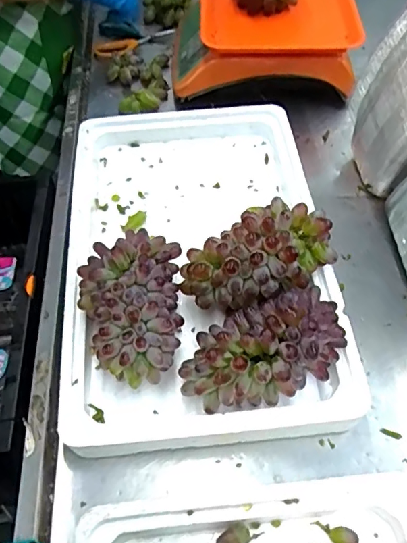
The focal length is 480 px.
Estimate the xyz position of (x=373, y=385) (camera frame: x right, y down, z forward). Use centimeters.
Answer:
(18.7, 12.5, 52.6)

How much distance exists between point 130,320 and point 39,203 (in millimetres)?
302

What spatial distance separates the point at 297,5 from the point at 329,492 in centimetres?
71.9

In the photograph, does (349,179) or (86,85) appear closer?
(349,179)

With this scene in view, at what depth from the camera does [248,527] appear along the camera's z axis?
42.6cm

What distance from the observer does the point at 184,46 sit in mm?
845

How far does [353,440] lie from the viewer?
492mm

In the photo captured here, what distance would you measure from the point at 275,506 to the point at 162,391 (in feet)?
0.528

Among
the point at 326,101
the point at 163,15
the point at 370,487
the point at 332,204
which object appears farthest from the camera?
the point at 163,15

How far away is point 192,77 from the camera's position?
0.779m

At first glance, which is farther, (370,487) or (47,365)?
(47,365)

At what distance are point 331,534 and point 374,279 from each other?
12.16 inches

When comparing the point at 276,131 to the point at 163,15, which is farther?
the point at 163,15

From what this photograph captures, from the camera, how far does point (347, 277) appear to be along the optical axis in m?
0.605

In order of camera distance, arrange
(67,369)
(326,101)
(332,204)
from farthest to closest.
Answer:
(326,101) → (332,204) → (67,369)

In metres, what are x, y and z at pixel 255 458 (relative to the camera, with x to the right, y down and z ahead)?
(0.053, 0.190, 0.483)

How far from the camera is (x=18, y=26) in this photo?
0.777 meters

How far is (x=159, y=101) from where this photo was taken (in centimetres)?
79.1

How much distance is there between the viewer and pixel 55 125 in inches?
35.60

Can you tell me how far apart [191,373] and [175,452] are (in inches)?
3.46

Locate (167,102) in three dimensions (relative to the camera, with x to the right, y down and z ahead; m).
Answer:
(-0.061, -0.284, 0.817)

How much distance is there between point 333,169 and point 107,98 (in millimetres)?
403

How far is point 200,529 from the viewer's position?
0.417m
